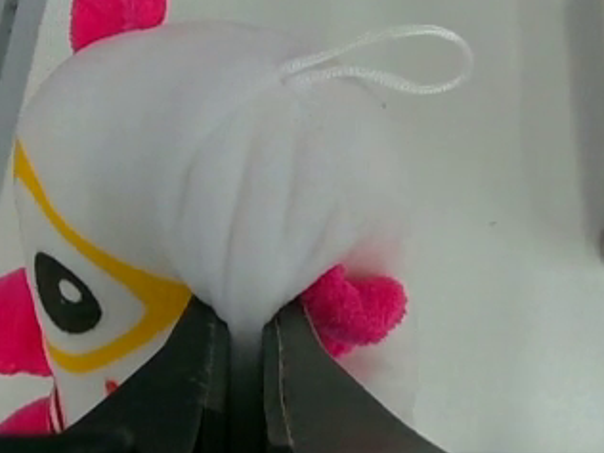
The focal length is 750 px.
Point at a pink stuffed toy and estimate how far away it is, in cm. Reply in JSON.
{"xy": [188, 169], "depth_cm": 12.9}
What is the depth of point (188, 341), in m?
0.11
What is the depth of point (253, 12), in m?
0.43
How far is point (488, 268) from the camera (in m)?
0.40
